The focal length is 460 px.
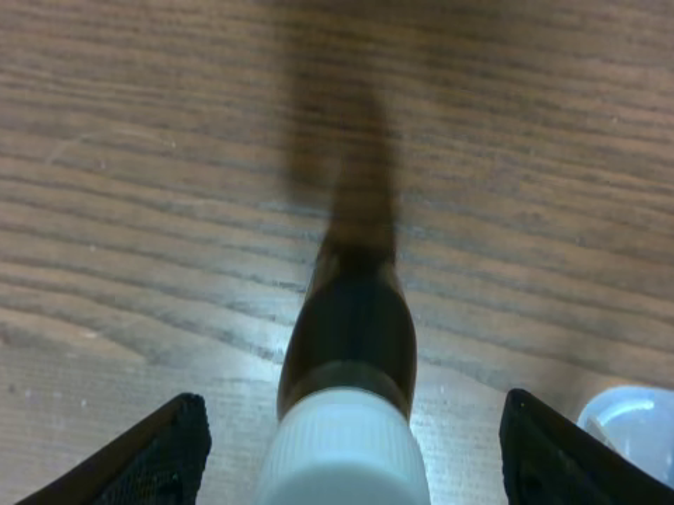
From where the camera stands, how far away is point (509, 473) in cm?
9.0

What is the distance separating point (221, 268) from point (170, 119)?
5.8cm

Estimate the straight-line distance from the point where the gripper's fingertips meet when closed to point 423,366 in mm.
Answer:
97

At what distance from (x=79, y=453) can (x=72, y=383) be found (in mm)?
34

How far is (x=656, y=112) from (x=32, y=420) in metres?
0.277

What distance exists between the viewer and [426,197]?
0.556 feet

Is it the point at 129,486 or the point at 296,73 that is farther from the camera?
the point at 296,73

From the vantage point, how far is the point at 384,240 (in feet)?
0.570

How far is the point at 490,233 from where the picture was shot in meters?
0.172

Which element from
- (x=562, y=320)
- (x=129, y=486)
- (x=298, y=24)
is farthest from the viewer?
(x=562, y=320)

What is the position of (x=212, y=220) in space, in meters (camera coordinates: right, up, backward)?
(-0.047, 0.012, -0.174)

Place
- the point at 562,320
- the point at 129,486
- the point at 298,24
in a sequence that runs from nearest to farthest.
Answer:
the point at 129,486 < the point at 298,24 < the point at 562,320

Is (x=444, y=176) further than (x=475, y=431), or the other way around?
(x=475, y=431)

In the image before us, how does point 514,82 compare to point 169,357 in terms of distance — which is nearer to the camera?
point 514,82

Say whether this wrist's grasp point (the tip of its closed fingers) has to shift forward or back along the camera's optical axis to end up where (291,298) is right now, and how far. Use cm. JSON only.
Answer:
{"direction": "forward", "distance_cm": 8.5}

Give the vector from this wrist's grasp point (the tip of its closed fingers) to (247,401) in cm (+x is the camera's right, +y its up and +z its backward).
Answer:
(-3.8, -2.9, -9.6)

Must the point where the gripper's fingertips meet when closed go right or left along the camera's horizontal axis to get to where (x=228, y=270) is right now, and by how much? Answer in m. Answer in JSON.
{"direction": "left", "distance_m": 0.043}

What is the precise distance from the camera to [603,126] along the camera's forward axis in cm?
16.1

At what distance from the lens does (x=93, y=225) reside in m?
0.177

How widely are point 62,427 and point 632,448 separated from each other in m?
0.244

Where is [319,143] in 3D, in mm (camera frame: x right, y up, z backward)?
(-6, 40, -167)

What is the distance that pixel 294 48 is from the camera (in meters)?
0.160

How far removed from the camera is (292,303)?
18.1 cm

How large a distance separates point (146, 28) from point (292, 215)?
0.271ft

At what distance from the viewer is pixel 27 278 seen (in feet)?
0.599

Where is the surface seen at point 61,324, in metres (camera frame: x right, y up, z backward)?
(-0.113, -0.030, -0.187)

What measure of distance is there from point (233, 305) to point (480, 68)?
127 millimetres
